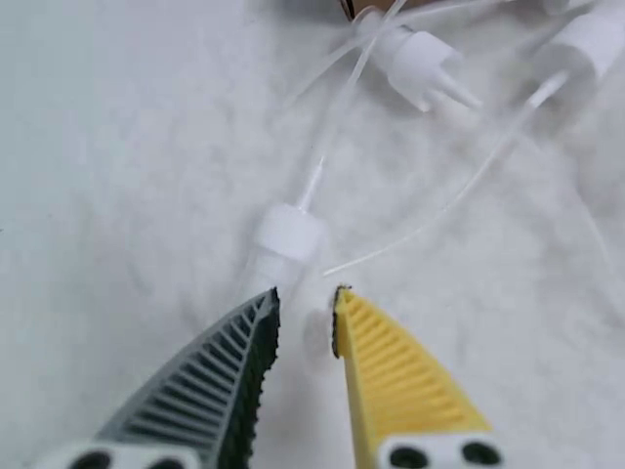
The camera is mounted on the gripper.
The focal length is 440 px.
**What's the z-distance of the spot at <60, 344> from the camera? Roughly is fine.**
17 centimetres

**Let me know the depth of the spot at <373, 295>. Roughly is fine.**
15 centimetres

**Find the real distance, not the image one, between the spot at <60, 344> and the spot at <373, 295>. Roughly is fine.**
12 centimetres

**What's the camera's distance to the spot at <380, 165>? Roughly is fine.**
16 centimetres

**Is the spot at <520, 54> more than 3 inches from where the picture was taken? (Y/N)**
Y

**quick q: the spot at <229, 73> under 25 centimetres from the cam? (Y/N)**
Y

